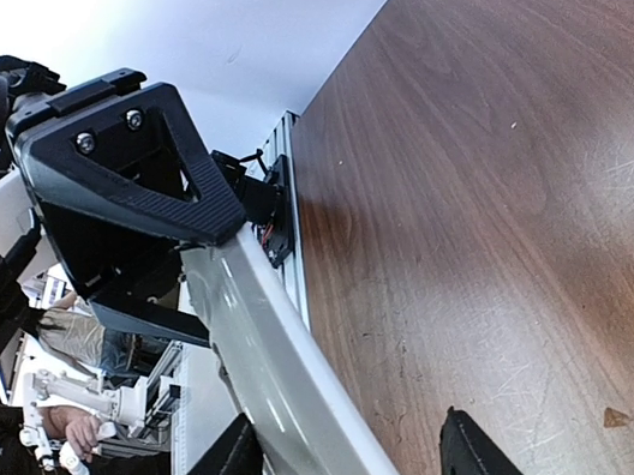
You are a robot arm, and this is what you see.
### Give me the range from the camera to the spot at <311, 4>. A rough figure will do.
56 cm.

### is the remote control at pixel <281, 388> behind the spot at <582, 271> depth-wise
No.

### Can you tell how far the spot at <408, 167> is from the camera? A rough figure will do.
37 cm.

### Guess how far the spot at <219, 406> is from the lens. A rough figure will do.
59 cm.

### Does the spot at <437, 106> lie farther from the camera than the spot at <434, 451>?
Yes.

